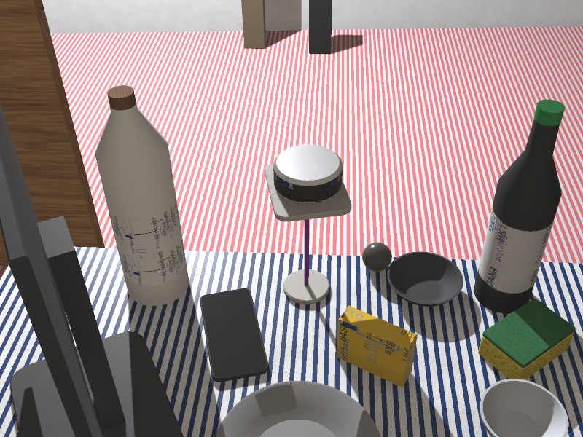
Q1. Could you estimate how far the bottle located at (521, 218) is from the camera?
Options: 162.8cm | 81.8cm | 324.2cm
A1. 81.8cm

Q2. Could you estimate how far the sponge located at (525, 340) is from the camera?
Options: 83.3cm | 158.7cm
A2. 83.3cm

Q3. Could you estimate how far the ball located at (377, 256) is from the camera?
Options: 43.8cm | 461.0cm | 210.4cm | 96.0cm
A3. 96.0cm

Q4. Could you estimate how far the can located at (307, 173) is from the camera?
Options: 149.7cm | 80.7cm
A4. 80.7cm

Q5. Could you estimate how far the point at (438, 180) is from the camera?
Options: 39.9cm | 252.0cm | 73.7cm | 136.3cm
A5. 252.0cm

Q6. Could you estimate how far the point at (135, 103) is from the camera?
Options: 78.4cm | 36.9cm | 17.3cm
A6. 78.4cm

Q7. How far into the scene is the point at (1, 246), counting from the camera?
Options: 213.5cm | 319.2cm
A7. 213.5cm

